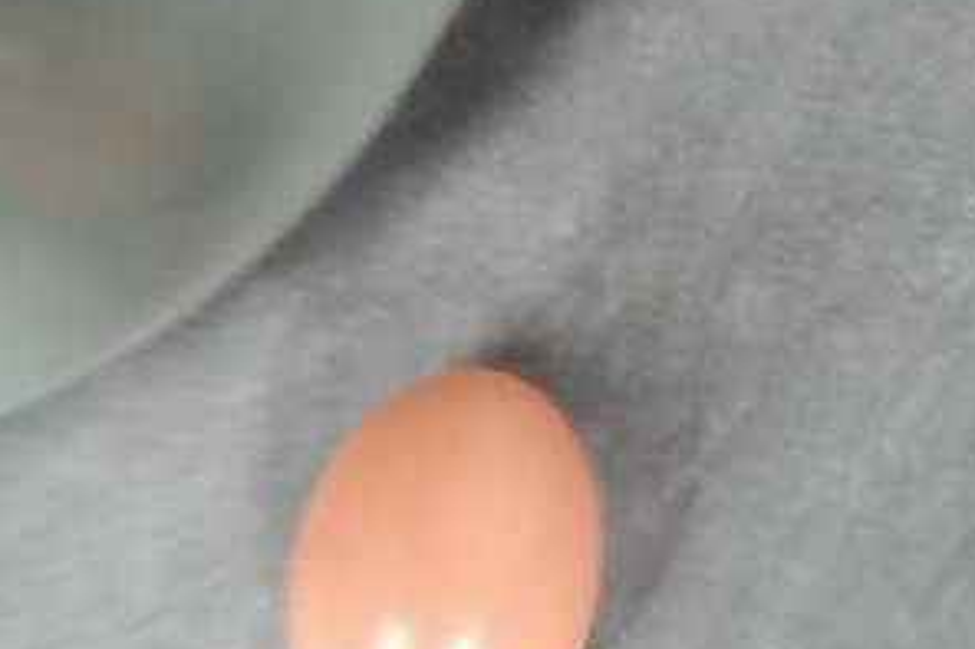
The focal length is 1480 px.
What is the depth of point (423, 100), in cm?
23.8
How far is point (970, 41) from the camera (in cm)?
22.2
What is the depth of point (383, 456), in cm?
20.3
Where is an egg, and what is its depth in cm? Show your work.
Pixel: (446, 578)
Edges: (296, 550), (593, 610)
Size in pixels = sqrt((593 - 296)^2 + (610 - 550)^2) = 303 px
Physical size ≈ 4.2 cm
Distance from the camera = focal length * physical size / size in pixels = 1480 * 4.2 / 303 = 20.5 cm
